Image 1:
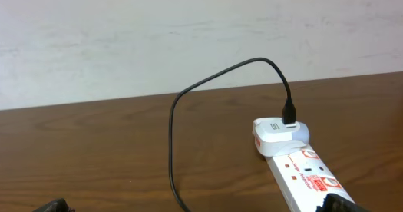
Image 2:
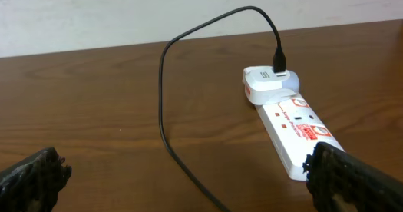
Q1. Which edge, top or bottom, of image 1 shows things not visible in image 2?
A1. Top

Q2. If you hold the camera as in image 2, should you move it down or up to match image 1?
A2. Up

